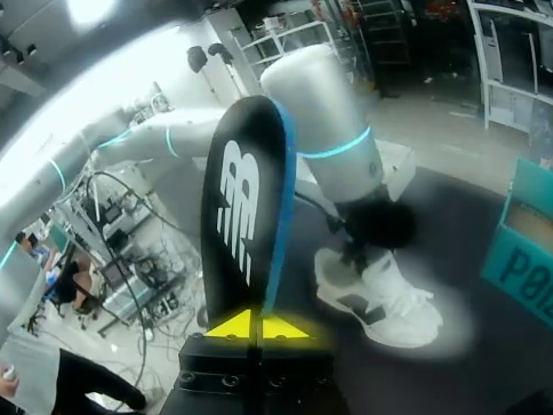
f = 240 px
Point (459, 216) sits 51 cm from the camera.
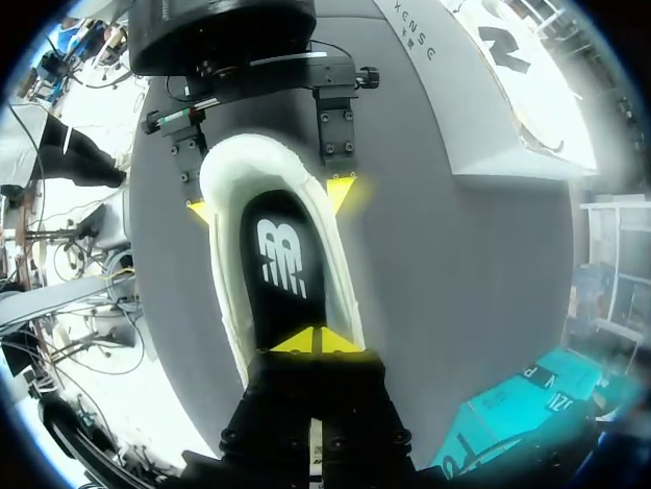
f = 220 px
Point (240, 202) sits 13 cm from the camera.
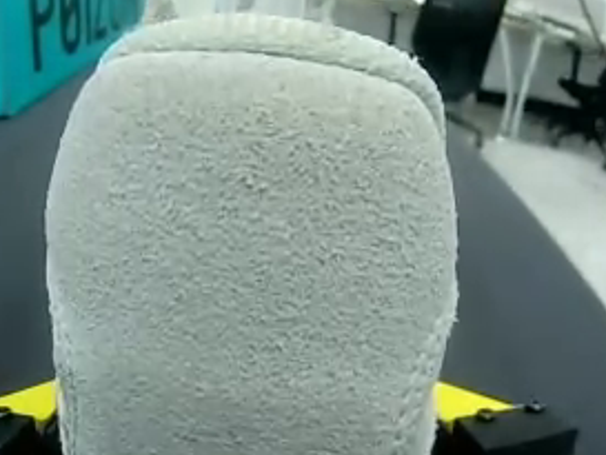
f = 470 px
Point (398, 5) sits 233 cm from the camera.
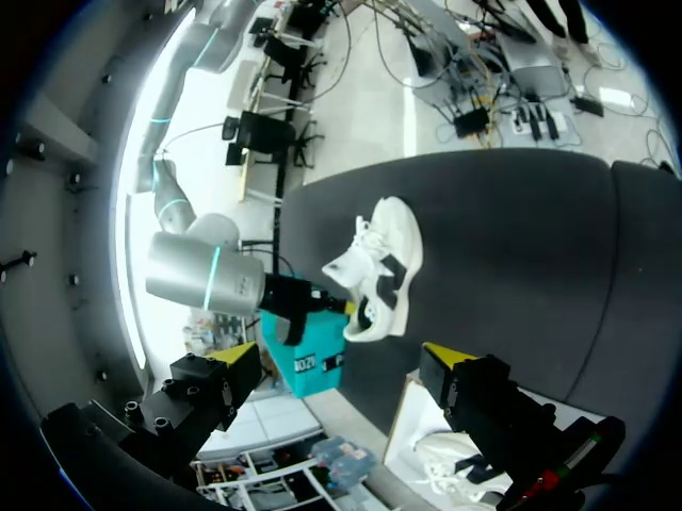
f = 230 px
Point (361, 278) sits 39 cm from the camera.
